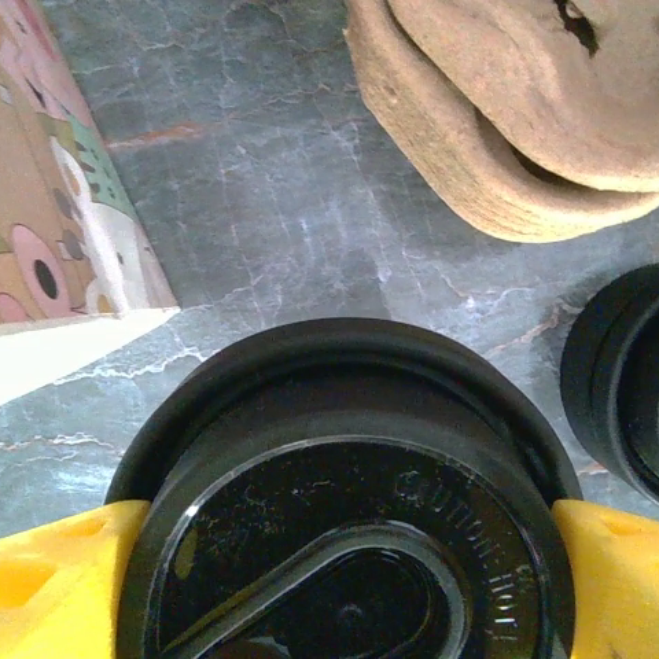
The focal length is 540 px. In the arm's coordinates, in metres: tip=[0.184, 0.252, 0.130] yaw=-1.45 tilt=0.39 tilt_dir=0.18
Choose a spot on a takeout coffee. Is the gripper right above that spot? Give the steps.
Takeout coffee: at (348, 481)
Spot straight below the gripper: (355, 526)
Error right in the image: about -0.001 m
Error up in the image: about 0.014 m
Image right, in the arm's axes = (cos(yaw), sin(yaw)) = (cos(-1.45), sin(-1.45)) = (0.121, -0.993)
Image up, in the arm's axes = (-sin(yaw), cos(yaw)) = (0.993, 0.121)
Move = error right * image right + error up * image up = -0.001 * (0.121, -0.993) + 0.014 * (0.993, 0.121) = (0.014, 0.003) m
Target = tip + move = (0.184, 0.252) + (0.014, 0.003) = (0.198, 0.255) m
Length of the move = sqrt(0.014^2 + 0.003^2) = 0.014 m
Lined up (within 0.02 m)? 0.014 < 0.02, so yes
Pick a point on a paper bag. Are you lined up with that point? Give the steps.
Paper bag: at (4, 206)
Spot straight below the gripper: (355, 526)
Error right in the image: about -0.072 m
Error up in the image: about 0.058 m
Image right, in the arm's axes = (cos(yaw), sin(yaw)) = (cos(-1.45), sin(-1.45)) = (0.121, -0.993)
Image up, in the arm's axes = (-sin(yaw), cos(yaw)) = (0.993, 0.121)
Move = error right * image right + error up * image up = -0.072 * (0.121, -0.993) + 0.058 * (0.993, 0.121) = (0.049, 0.079) m
Target = tip + move = (0.184, 0.252) + (0.049, 0.079) = (0.233, 0.331) m
Length of the move = sqrt(0.049^2 + 0.079^2) = 0.093 m
Lined up (within 0.02 m)? 0.093 >= 0.02, so no
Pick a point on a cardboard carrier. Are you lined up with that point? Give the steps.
Cardboard carrier: at (553, 96)
Spot straight below the gripper: (355, 526)
Error right in the image: about 0.042 m
Error up in the image: about 0.082 m
Image right, in the arm's axes = (cos(yaw), sin(yaw)) = (cos(-1.45), sin(-1.45)) = (0.121, -0.993)
Image up, in the arm's axes = (-sin(yaw), cos(yaw)) = (0.993, 0.121)
Move = error right * image right + error up * image up = 0.042 * (0.121, -0.993) + 0.082 * (0.993, 0.121) = (0.087, -0.032) m
Target = tip + move = (0.184, 0.252) + (0.087, -0.032) = (0.271, 0.220) m
Length of the move = sqrt(0.087^2 + (-0.032)^2) = 0.093 m
Lined up (within 0.02 m)? 0.093 >= 0.02, so no
